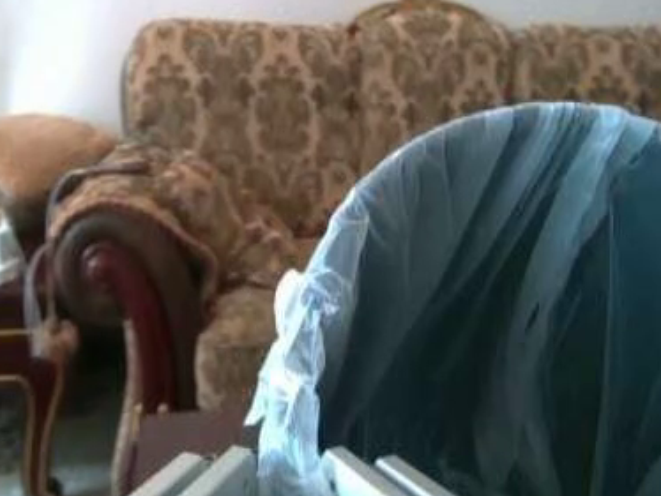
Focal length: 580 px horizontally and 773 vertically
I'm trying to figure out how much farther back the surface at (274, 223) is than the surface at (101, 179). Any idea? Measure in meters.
0.25
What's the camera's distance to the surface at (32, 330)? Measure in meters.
1.23
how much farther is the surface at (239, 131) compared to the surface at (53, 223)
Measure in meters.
0.59
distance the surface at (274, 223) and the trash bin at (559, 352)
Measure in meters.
1.35
